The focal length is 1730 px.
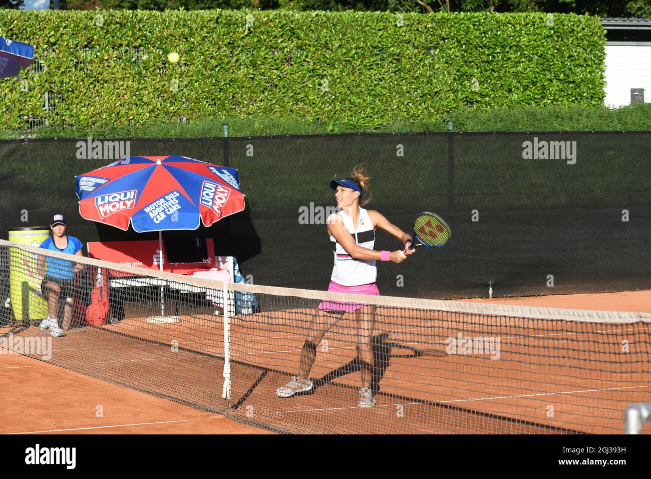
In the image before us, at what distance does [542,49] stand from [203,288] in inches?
840

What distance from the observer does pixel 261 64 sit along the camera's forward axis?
32250 mm

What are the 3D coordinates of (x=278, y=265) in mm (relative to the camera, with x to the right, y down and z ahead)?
(-611, 337, 22641)

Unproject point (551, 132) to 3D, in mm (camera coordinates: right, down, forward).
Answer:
(3098, -1465, 23766)

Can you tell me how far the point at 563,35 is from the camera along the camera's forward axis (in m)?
37.1

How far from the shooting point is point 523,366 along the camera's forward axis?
15.7 m

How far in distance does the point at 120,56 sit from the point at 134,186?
37.7 feet

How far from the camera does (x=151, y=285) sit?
20.1 m

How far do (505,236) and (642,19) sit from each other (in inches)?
861

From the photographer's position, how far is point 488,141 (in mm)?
23953

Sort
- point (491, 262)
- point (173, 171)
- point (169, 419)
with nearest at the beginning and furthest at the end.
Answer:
point (169, 419) < point (173, 171) < point (491, 262)

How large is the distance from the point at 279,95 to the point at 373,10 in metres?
24.2

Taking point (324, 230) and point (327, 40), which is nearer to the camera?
point (324, 230)

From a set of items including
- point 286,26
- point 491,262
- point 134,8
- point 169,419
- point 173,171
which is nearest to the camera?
point 169,419

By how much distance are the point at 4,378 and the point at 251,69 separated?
691 inches

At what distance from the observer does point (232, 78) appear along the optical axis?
105 ft

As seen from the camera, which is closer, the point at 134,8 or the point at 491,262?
the point at 491,262

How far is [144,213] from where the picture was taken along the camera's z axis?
19.2m

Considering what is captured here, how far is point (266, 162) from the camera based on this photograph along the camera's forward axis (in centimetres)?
2284

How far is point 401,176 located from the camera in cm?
2341

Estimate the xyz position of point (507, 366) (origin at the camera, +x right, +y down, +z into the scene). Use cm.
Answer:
(164, 114, 1568)

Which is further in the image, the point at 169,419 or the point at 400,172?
the point at 400,172

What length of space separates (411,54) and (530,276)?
10.9m
